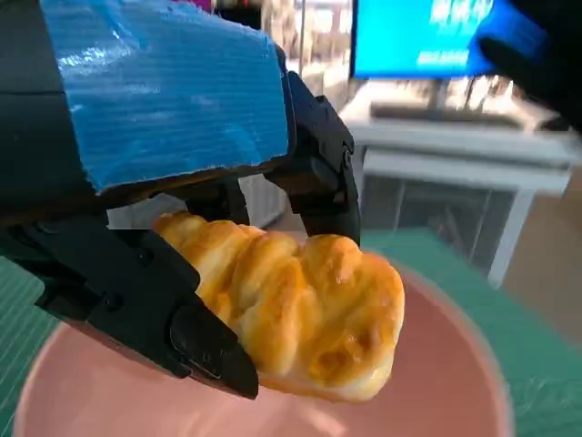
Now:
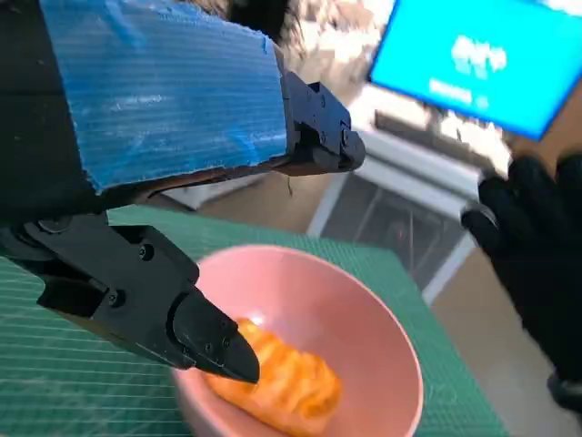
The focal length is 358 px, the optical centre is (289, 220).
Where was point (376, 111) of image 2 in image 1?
[373, 103]
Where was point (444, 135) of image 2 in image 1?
[450, 108]
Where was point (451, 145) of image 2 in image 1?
[459, 115]
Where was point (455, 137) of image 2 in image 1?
[463, 106]
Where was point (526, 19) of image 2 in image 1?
out of view
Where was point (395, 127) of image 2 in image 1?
[394, 112]
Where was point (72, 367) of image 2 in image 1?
out of view
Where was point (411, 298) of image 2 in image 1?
[460, 273]
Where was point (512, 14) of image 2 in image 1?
out of view
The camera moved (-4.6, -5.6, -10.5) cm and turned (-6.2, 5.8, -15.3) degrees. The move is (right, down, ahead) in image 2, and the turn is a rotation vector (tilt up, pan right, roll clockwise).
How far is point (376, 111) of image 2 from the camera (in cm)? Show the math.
Same point in image 1: (373, 103)
Lens distortion: small
With the camera's turn undone = (373, 103) rotated by (6.2, -5.8, 15.3) degrees = (372, 85)
Shift in y = 85 − 111 = -26 px
Pixels from centre = 85 − 220 = -135 px
Depth = (focal length × move down − pixels from centre × move ahead) / shift = (358 × (-5.6) − (-135) × (-10.5)) / (-26) = (-2004.8 − 1417.5) / (-26) = -3422.3 / (-26) = 131.6 cm
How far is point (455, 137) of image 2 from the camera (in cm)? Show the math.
Same point in image 1: (463, 106)
Lens distortion: small
With the camera's turn undone = (463, 106) rotated by (6.2, -5.8, 15.3) degrees = (454, 114)
Shift in y = 114 − 137 = -23 px
Pixels from centre = 114 − 220 = -106 px
Depth = (focal length × move down − pixels from centre × move ahead) / shift = (358 × (-5.6) − (-106) × (-10.5)) / (-23) = (-2004.8 − 1113) / (-23) = -3117.8 / (-23) = 135.6 cm
